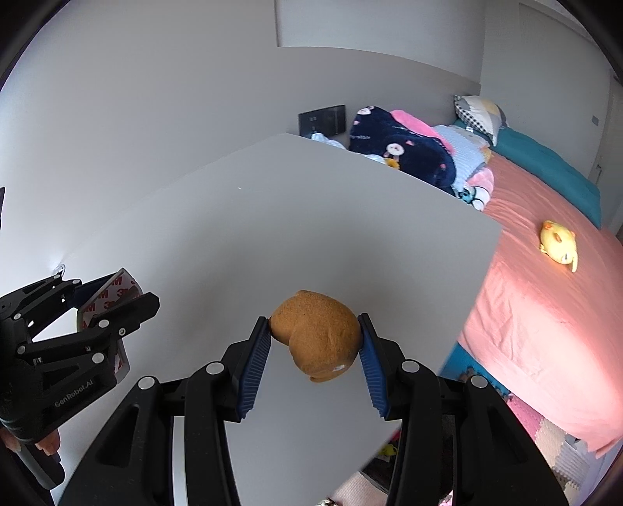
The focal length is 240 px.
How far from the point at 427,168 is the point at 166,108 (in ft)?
1.80

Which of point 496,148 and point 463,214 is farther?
point 496,148

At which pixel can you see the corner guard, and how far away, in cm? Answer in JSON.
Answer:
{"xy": [117, 288], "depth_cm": 12.4}

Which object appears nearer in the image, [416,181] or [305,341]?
[305,341]

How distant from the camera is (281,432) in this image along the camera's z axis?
0.14m

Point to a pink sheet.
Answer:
(545,304)

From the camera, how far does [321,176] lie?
350 mm

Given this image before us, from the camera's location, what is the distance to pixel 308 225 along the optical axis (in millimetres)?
276

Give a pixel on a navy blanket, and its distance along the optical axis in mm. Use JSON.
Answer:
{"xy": [401, 152], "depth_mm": 495}

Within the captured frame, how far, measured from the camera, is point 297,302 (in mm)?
109

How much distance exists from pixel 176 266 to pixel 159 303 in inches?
4.62

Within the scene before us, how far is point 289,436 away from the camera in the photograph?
0.441 feet

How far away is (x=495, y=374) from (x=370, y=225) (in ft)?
3.09

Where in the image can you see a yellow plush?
[559,245]

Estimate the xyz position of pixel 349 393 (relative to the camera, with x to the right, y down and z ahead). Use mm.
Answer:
(26, 96, 155)

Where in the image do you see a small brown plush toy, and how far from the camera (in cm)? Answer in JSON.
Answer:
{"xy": [317, 335], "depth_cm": 9.6}

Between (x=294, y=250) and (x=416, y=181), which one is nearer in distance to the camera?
(x=294, y=250)

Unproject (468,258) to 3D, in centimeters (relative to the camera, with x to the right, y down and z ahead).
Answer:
(17.9, -0.6, 23.4)

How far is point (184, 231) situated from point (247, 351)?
0.834 ft

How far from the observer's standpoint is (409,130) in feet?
1.70

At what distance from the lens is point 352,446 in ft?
0.42

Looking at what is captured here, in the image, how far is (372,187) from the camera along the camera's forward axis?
1.074 feet
